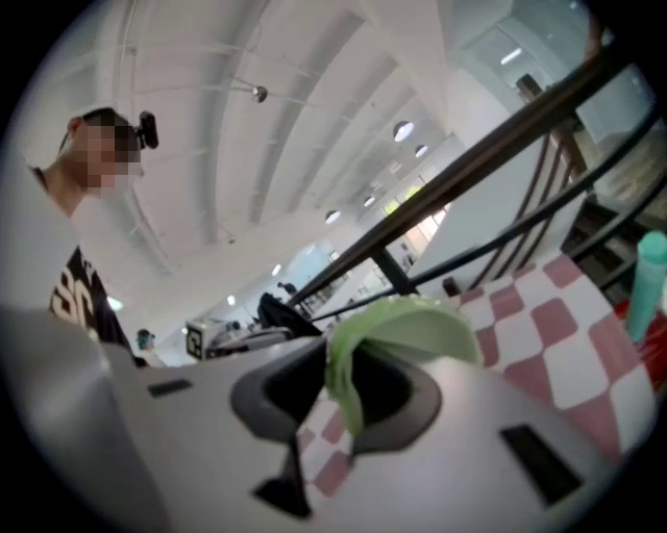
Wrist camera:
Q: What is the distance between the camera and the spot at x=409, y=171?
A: The spot at x=409, y=171 sits 212.2in from the camera.
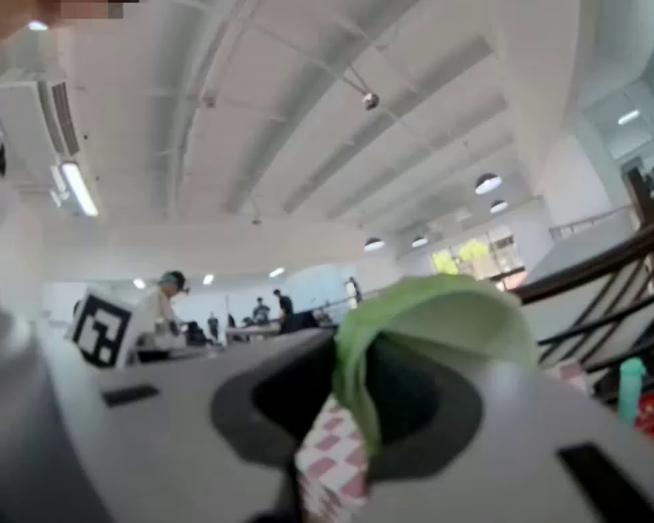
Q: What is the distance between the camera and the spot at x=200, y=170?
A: The spot at x=200, y=170 sits 116.7in from the camera.
